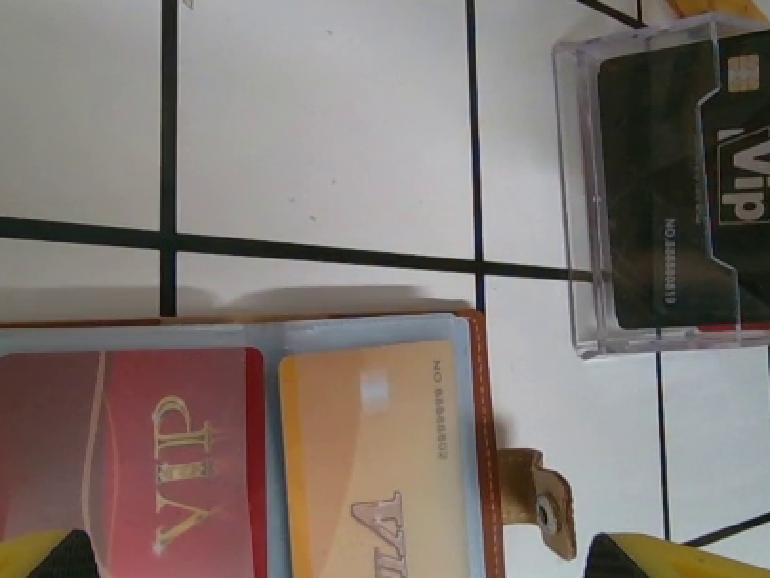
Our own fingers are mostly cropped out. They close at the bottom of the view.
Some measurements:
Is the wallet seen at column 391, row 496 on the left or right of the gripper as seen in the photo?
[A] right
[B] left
A

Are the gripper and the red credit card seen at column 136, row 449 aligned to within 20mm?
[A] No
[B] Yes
A

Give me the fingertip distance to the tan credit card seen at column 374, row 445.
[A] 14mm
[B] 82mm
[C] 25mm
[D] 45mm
B

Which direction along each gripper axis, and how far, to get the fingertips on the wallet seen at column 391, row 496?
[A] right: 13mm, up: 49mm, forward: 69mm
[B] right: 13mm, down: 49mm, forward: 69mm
B

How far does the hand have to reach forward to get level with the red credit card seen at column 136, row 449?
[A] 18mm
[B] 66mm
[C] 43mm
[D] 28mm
C

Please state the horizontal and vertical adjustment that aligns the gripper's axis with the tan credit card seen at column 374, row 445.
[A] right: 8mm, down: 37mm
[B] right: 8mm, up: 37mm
A

